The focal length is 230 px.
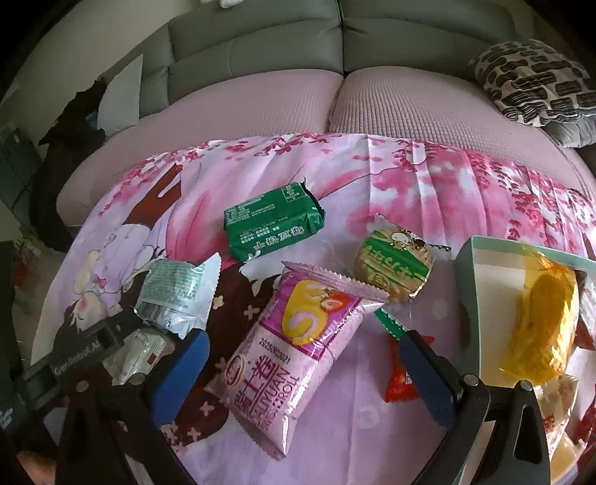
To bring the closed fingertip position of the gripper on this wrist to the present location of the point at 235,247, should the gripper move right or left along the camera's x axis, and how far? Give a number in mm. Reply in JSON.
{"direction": "left", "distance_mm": 50}

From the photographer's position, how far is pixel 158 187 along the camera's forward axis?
255 mm

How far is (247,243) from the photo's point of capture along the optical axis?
163mm

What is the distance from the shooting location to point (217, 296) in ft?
0.54

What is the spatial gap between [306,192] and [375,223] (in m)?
0.06

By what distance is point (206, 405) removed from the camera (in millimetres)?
122

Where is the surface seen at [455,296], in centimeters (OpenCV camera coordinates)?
(10.6, 2.3, 13.3)

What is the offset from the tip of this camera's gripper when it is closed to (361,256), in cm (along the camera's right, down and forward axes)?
(3.6, -4.1, 1.1)

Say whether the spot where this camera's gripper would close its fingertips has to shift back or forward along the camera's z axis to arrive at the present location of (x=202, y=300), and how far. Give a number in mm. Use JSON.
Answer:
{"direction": "forward", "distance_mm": 24}

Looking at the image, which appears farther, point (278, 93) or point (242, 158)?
point (278, 93)

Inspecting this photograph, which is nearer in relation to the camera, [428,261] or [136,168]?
[428,261]

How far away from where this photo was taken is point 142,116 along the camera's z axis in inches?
29.29

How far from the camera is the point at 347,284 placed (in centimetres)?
12.5

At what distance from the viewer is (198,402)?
0.406 feet

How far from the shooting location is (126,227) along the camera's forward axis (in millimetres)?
222

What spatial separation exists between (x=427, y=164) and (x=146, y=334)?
1.037ft

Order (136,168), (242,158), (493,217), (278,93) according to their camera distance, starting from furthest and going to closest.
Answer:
(278,93) → (136,168) → (242,158) → (493,217)

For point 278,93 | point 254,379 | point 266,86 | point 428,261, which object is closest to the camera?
point 254,379

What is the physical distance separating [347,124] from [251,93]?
313mm

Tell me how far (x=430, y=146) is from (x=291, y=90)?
379 mm

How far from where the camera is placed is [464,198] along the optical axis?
17.0 centimetres

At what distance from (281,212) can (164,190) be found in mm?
188

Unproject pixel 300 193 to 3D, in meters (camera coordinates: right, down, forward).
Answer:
(-0.002, -0.055, 0.175)

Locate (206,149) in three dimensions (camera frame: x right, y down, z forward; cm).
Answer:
(-14.5, -17.3, 29.5)

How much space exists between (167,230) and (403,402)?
0.814 ft

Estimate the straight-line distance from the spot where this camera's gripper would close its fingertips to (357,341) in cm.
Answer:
3.4

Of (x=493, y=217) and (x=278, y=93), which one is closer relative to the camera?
(x=493, y=217)
